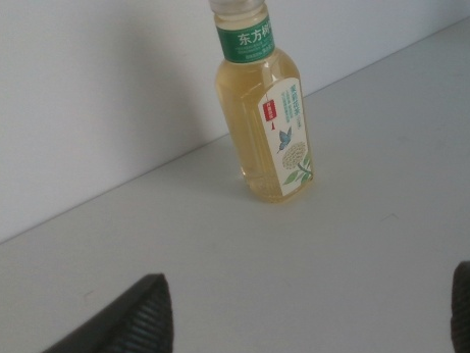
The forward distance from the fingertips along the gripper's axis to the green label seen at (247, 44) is two hundred fifty-four millimetres.
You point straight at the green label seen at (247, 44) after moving forty-three millimetres left and forty-six millimetres up.
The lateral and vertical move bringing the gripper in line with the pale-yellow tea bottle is thirty-six millimetres left and seventeen millimetres up.
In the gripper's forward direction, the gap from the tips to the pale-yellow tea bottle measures two hundred fifty-seven millimetres.
